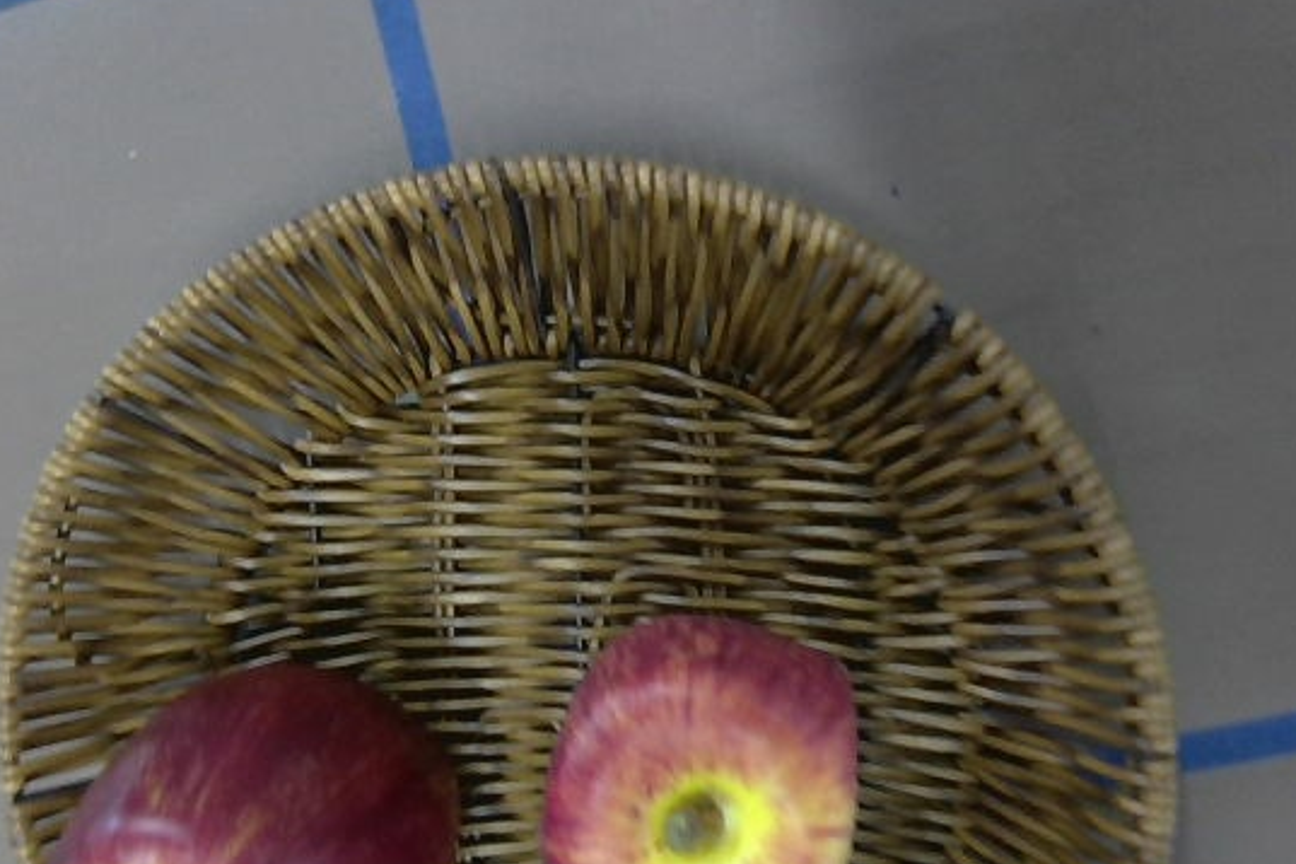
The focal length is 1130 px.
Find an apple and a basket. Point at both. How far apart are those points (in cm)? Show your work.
Apple: pixel (703, 763), depth ≈ 22.1 cm
Basket: pixel (493, 413), depth ≈ 27.5 cm
Gap across the image ≈ 9.1 cm
Depth gap = 27.5 - 22.1 = 5.4 cm
Distance = sqrt(gap across the image^2 + depth gap^2) = sqrt(9.1^2 + 5.4^2) = 10.6 cm
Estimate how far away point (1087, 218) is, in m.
0.264
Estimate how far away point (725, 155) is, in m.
0.268
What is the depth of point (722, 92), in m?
0.266
